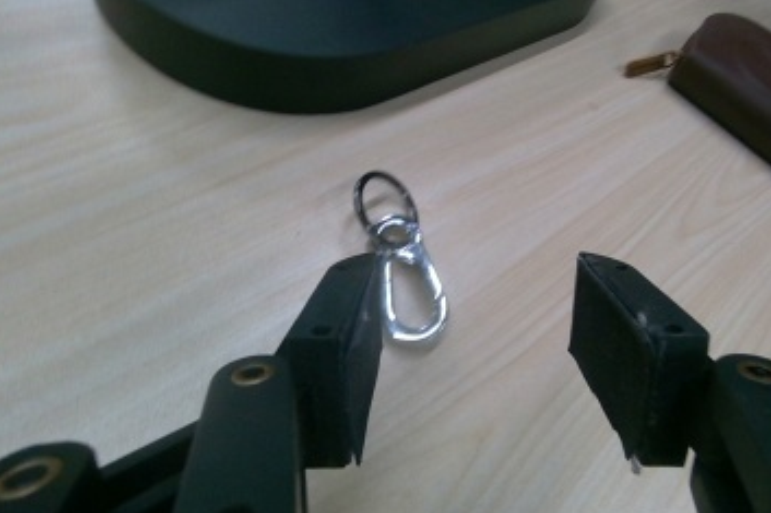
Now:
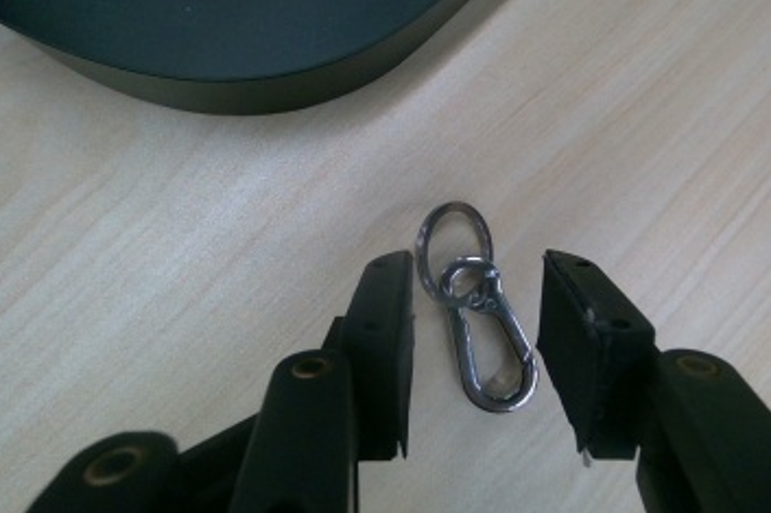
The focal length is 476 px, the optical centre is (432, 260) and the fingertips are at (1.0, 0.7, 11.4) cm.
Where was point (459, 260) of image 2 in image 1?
[390, 221]
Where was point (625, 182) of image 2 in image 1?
[525, 210]
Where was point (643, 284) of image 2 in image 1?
[544, 283]
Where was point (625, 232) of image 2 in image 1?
[527, 242]
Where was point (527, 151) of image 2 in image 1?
[450, 174]
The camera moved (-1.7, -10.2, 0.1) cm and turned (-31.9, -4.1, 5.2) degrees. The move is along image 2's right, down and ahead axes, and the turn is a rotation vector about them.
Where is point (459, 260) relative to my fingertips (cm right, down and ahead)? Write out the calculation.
In image 1: (390, 221)
Lens distortion: small
With the camera's turn undone = (390, 221) rotated by (31.9, 4.1, -5.2) degrees = (401, -88)
Disparity in y = -88 - 260 = -348 px
Pixels from centre = -88 - 260 = -348 px
Depth = (focal length * move down - pixels from centre * move ahead) / disparity = (476 * (-10.2) - (-348) * 0.1) / (-348) = (-4855.2 - (-34.8)) / (-348) = -4820.4 / (-348) = 13.9 cm
Right of the camera = (x - centre x) * depth / focal length = (459 - 432) * 13.9 / 476 = 0.8 cm
Down from the camera = (y - centre y) * depth / focal length = (260 - 260) * 13.9 / 476 = 0.0 cm
Offset = (right, down, depth) - fingertips = (0.8, 0.0, 13.9) - (1.0, 0.7, 11.4) = (-0.2, -0.7, 2.5) cm
Between the fingers? no
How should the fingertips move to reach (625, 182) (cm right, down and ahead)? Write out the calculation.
In image 1: (525, 210)
Lens distortion: small
With the camera's turn undone = (525, 210) rotated by (31.9, 4.1, -5.2) degrees = (571, -129)
Disparity in y = -129 - 182 = -311 px
Pixels from centre = -129 - 260 = -389 px
Depth = (focal length * move down - pixels from centre * move ahead) / disparity = (476 * (-10.2) - (-389) * 0.1) / (-311) = (-4855.2 - (-38.9)) / (-311) = -4816.3 / (-311) = 15.5 cm
Right of the camera = (x - centre x) * depth / focal length = (625 - 432) * 15.5 / 476 = 6.3 cm
Down from the camera = (y - centre y) * depth / focal length = (182 - 260) * 15.5 / 476 = -2.5 cm
Offset = (right, down, depth) - fingertips = (6.3, -2.5, 15.5) - (1.0, 0.7, 11.4) = (5.3, -3.2, 4.1) cm
Between the fingers? no
